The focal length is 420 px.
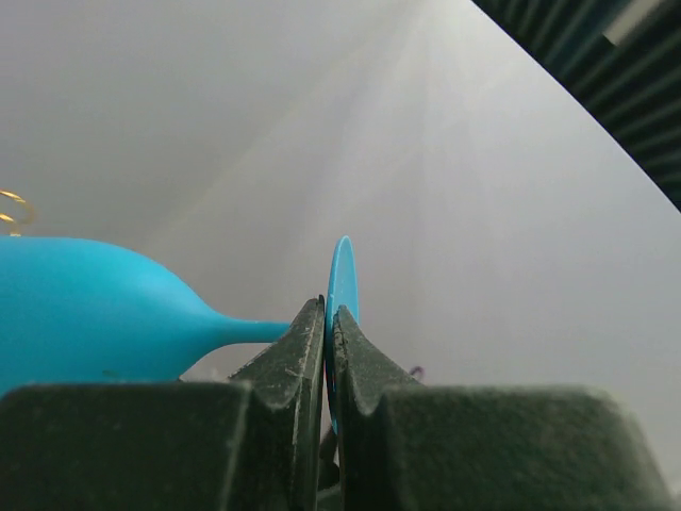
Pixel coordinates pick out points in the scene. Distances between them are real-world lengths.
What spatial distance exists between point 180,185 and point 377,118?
421 millimetres

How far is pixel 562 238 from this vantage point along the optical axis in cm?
74.9

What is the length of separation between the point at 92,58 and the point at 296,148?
0.42 meters

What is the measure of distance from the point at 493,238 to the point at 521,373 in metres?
0.26

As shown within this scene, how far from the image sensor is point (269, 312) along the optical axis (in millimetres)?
901

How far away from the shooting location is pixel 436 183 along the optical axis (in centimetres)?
79.5

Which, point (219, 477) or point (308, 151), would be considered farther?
point (308, 151)

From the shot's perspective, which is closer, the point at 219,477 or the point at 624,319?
the point at 219,477

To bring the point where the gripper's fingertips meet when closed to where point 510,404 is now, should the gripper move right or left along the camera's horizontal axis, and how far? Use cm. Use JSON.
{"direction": "right", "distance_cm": 1.6}

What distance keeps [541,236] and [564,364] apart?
24.3 cm

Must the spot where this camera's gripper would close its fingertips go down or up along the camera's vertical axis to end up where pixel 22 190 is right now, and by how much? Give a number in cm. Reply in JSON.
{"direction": "up", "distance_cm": 11.6}

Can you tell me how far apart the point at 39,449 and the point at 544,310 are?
85.0cm

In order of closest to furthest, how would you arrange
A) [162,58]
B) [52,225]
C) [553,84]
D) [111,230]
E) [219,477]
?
[219,477]
[162,58]
[52,225]
[553,84]
[111,230]

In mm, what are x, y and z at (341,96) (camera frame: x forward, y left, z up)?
(842, -17, 327)

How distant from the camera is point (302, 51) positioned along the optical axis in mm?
750

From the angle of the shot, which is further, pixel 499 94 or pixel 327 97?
pixel 327 97

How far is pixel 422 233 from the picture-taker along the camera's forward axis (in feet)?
2.65

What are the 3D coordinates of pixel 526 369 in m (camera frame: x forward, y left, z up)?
(0.787, -0.367, -0.212)

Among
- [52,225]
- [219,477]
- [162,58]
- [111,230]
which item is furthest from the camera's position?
[111,230]

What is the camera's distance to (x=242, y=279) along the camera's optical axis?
0.92 meters

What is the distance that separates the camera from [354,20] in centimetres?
76.3

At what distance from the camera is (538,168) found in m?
0.75

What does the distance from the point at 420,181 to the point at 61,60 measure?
0.59 metres

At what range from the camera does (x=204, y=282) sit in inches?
37.16

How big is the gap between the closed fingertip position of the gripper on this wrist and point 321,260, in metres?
0.71

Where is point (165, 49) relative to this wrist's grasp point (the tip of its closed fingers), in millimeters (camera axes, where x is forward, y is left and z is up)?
(412, 226, 302)

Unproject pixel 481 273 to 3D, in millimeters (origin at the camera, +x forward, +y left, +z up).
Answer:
(786, -281, -28)
